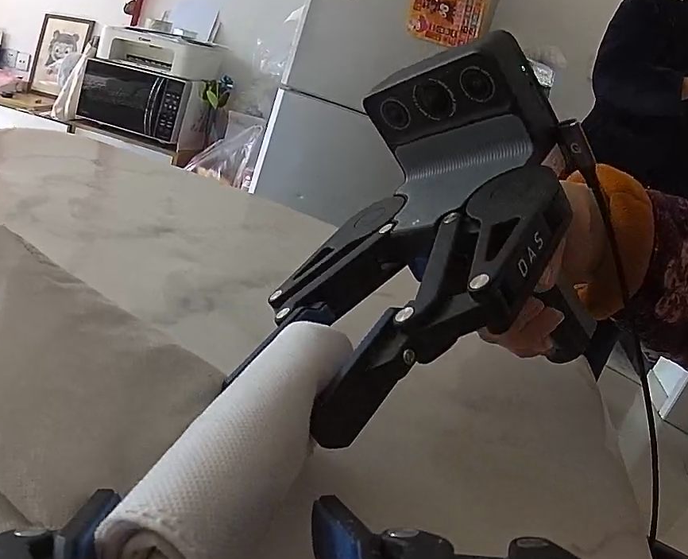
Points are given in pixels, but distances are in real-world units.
d(pixel [407, 445], pixel [40, 273]): 0.162 m
further back: pixel [270, 42] or pixel [272, 183]: pixel [270, 42]
true distance pixel [318, 355] to pixel [245, 94]: 2.258 m
pixel [40, 273] camera range: 0.180 m
pixel [245, 94] distance from lens: 2.272 m
line length pixel [270, 42] to pixel [272, 183]: 0.771 m
pixel [40, 466] range from camera: 0.133 m
